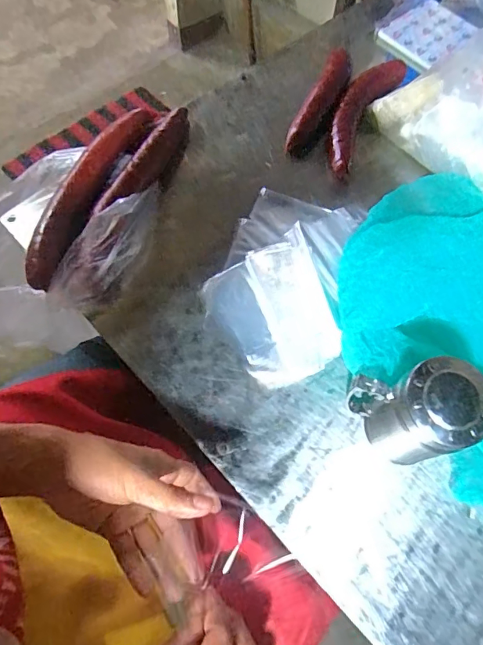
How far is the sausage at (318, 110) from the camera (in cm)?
69.4
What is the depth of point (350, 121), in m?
0.678
